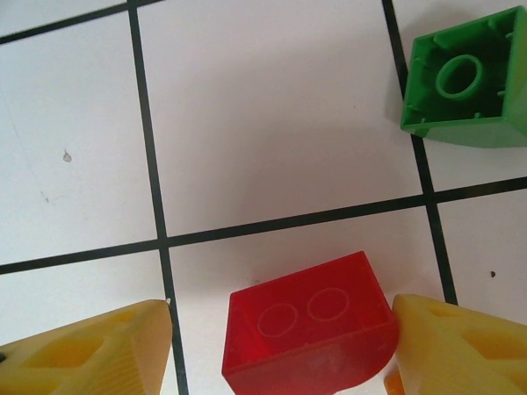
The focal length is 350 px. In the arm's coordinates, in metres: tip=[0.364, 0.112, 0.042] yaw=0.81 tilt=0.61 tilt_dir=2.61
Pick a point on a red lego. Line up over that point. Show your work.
Red lego: pixel (306, 325)
Spot straight below the gripper: (279, 315)
Offset right in the picture: about 0.008 m
Offset up in the picture: about -0.002 m
Picture right, in the arm's axes = (cos(yaw), sin(yaw)) = (cos(0.81), sin(0.81)) = (0.689, 0.724)
Picture up, in the arm's axes = (-sin(yaw), cos(yaw)) = (-0.724, 0.689)
Move = offset right * picture right + offset up * picture up = 0.008 * (0.689, 0.724) + (-0.002) * (-0.724, 0.689) = (0.007, 0.004) m
Target = tip + move = (0.364, 0.112) + (0.007, 0.004) = (0.371, 0.116) m
Distance to move = sqrt(0.007^2 + 0.004^2) = 0.008 m
Lined up before the move (within 0.02 m)? 0.008 < 0.02, so yes
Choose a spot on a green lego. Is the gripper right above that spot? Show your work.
Green lego: pixel (469, 83)
Spot straight below the gripper: (279, 315)
Offset right in the picture: about 0.059 m
Offset up in the picture: about 0.067 m
Picture right, in the arm's axes = (cos(yaw), sin(yaw)) = (cos(0.81), sin(0.81)) = (0.689, 0.724)
Picture up, in the arm's axes = (-sin(yaw), cos(yaw)) = (-0.724, 0.689)
Move = offset right * picture right + offset up * picture up = 0.059 * (0.689, 0.724) + 0.067 * (-0.724, 0.689) = (-0.008, 0.089) m
Target = tip + move = (0.364, 0.112) + (-0.008, 0.089) = (0.356, 0.201) m
Distance to move = sqrt((-0.008)^2 + 0.089^2) = 0.089 m
Lined up (within 0.02 m)? 0.089 >= 0.02, so no
